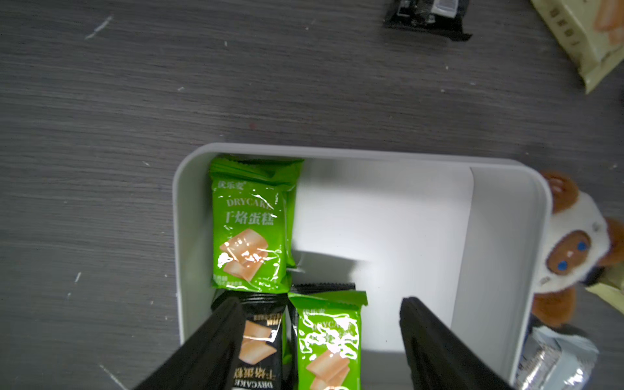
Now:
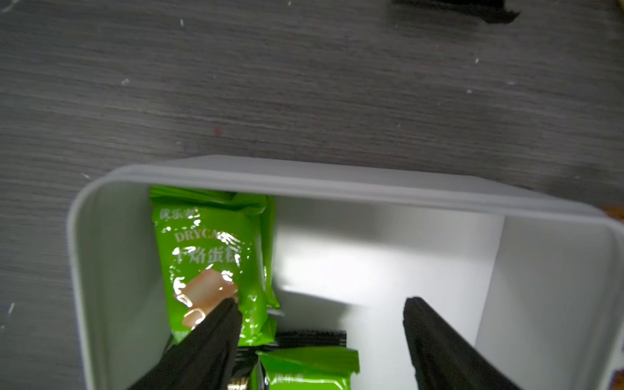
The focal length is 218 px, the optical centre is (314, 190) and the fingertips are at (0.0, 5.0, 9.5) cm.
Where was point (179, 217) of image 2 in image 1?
[232, 188]
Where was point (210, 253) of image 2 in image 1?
[250, 217]
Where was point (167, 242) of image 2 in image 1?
[220, 206]
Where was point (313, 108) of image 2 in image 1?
[325, 106]
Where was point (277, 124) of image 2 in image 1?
[298, 119]
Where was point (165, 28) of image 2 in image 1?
[212, 48]
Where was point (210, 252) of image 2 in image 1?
[251, 215]
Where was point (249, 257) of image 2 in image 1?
[278, 221]
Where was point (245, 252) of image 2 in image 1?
[276, 217]
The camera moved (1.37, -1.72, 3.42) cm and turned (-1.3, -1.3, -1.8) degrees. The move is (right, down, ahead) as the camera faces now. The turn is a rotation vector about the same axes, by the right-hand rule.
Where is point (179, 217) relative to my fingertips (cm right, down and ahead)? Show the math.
Match in image 1: (232, 188)
Lens distortion: small
With the camera's turn undone = (232, 188) rotated by (1.3, 1.3, 1.8) degrees = (238, 181)
Disparity in x = 238 - 179 = 59 px
Pixels from centre = 238 - 314 = -76 px
Depth = (focal length × move right - pixels from centre × move ahead) / disparity = (218 × 1.37 - (-76) × 3.42) / 59 = (298.66 - (-259.92)) / 59 = 558.58 / 59 = 9.5 cm
Right of the camera = (x - centre x) × depth / focal length = (179 - 314) × 9.5 / 218 = -5.9 cm
Down from the camera = (y - centre y) × depth / focal length = (217 - 190) × 9.5 / 218 = 1.2 cm
From the fingertips = (right, down, depth) - fingertips = (-5.9, 1.2, 9.5) - (0.0, 5.0, 9.5) = (-5.9, -3.8, 0.0) cm
Would the fingertips close on that exact spot? no
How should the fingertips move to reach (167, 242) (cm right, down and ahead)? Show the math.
Match in image 1: (220, 206)
Lens distortion: small
With the camera's turn undone = (220, 206) rotated by (1.3, 1.3, 1.8) degrees = (226, 198)
Disparity in x = 226 - 167 = 59 px
Pixels from centre = 226 - 314 = -88 px
Depth = (focal length × move right - pixels from centre × move ahead) / disparity = (218 × 1.37 - (-88) × 3.42) / 59 = (298.66 - (-300.96)) / 59 = 599.62 / 59 = 10.2 cm
Right of the camera = (x - centre x) × depth / focal length = (167 - 314) × 10.2 / 218 = -6.9 cm
Down from the camera = (y - centre y) × depth / focal length = (242 - 190) × 10.2 / 218 = 2.4 cm
From the fingertips = (right, down, depth) - fingertips = (-6.9, 2.4, 10.2) - (0.0, 5.0, 9.5) = (-6.9, -2.6, 0.7) cm
Would the fingertips close on that exact spot? no
